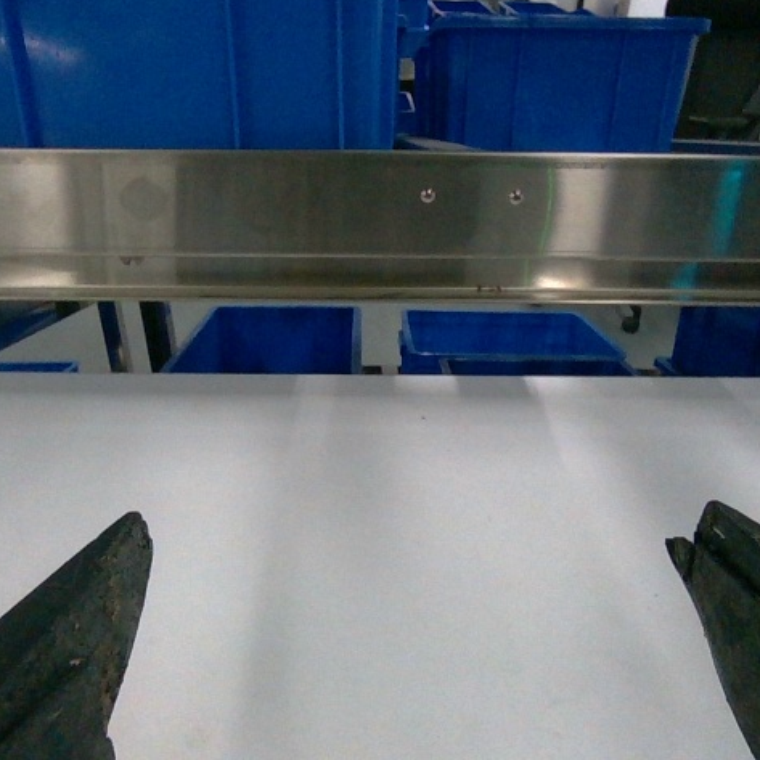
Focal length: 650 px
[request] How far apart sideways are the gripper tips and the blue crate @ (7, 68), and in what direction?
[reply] 0.224m left.
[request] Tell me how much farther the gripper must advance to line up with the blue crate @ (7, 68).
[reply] 0.361m.
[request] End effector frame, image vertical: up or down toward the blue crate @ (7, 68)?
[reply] Up.
